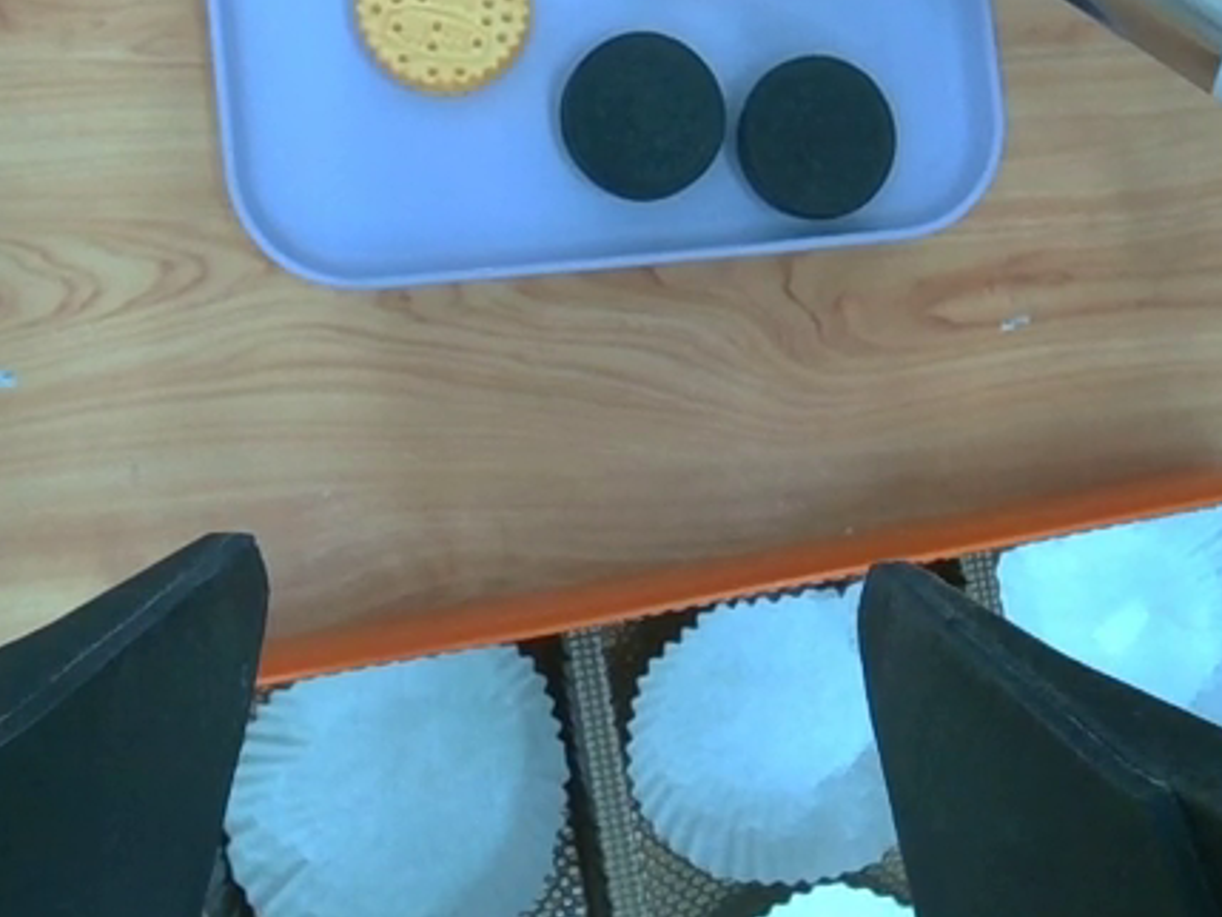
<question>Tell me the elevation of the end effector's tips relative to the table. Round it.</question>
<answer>Approx. 20 cm.</answer>
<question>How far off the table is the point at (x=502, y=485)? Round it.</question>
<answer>Approx. 0 cm.</answer>
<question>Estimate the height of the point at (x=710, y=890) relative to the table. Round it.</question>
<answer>Approx. 2 cm.</answer>
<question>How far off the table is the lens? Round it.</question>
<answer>Approx. 35 cm.</answer>
